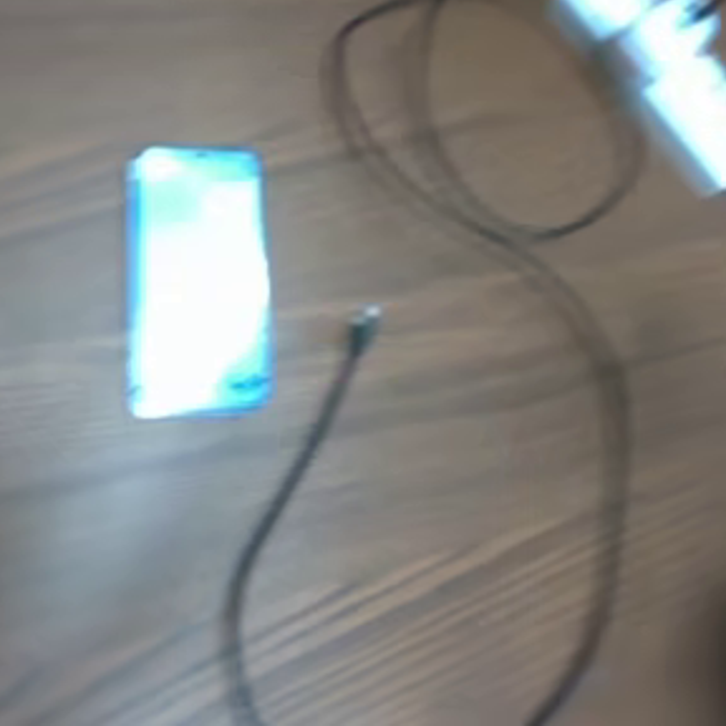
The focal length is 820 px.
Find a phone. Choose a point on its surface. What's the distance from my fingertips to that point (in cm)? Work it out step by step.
Where the fingertips would meet: pixel (312, 564), depth ≈ 9.5 cm
Phone: pixel (197, 243), depth ≈ 49.1 cm
Forward = object depth - fingertip depth = 49.1 - 9.5 = 39.6 cm
Right of the fingertips ≈ -7.2 cm
Down from the fingertips ≈ -5.2 cm
Total distance = √(forward² + right² + down²) = √(39.6² + (-7.2)² + (-5.2)²) = 40.6 cm
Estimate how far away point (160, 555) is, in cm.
44.6
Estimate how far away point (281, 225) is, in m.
0.52
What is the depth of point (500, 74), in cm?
60.4
